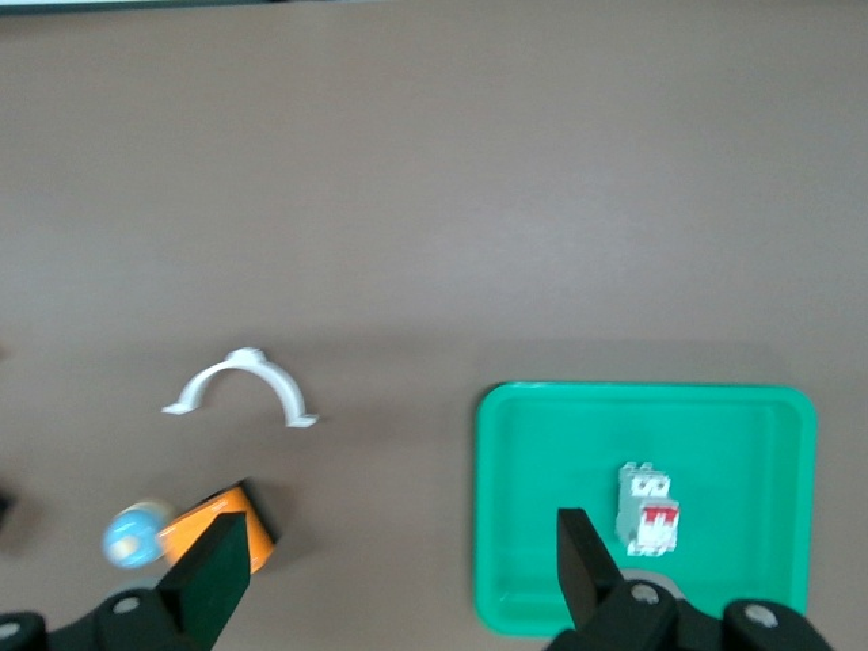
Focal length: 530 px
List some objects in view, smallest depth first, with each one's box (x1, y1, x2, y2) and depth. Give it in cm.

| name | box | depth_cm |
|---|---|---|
| white circuit breaker | [616, 462, 679, 556] | 48.3 |
| blue round object | [103, 507, 165, 568] | 52.9 |
| white plastic arch | [161, 347, 319, 427] | 54.2 |
| green plastic tray | [475, 382, 816, 636] | 54.5 |

